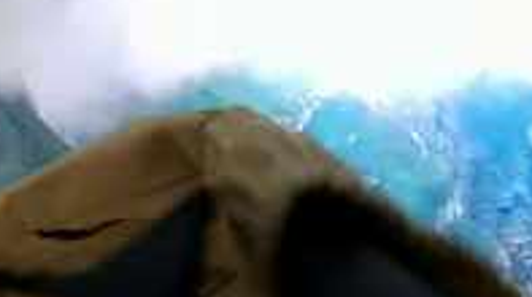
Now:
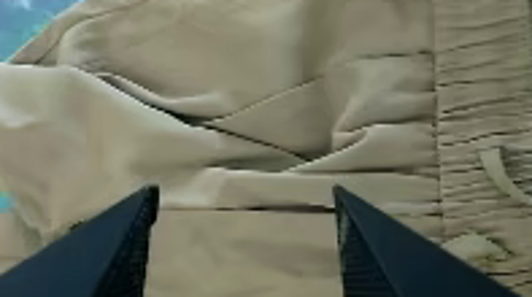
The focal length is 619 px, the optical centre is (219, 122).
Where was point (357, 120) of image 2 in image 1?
out of view
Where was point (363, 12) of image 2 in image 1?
out of view
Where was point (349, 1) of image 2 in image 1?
out of view
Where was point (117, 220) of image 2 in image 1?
on the gripper
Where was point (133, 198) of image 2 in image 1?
on the gripper
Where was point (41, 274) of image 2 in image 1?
on the gripper
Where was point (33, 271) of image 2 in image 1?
on the gripper
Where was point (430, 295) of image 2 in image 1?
on the gripper
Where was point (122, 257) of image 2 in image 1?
on the gripper
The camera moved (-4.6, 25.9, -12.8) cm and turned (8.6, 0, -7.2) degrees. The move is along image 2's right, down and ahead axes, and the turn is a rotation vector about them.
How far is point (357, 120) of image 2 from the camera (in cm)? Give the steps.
Match in image 1: out of view, so can't triangulate
Depth by eye ≈ 35.3 cm
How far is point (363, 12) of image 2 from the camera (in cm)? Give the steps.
Match in image 1: out of view, so can't triangulate
Depth by eye ≈ 36.8 cm
